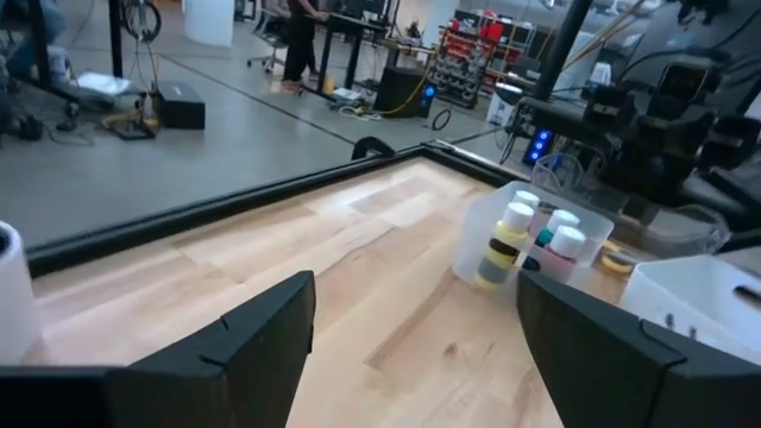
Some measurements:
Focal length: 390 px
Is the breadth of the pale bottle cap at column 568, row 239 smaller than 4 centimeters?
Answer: Yes
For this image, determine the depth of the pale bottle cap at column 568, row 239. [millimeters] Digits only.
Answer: 365
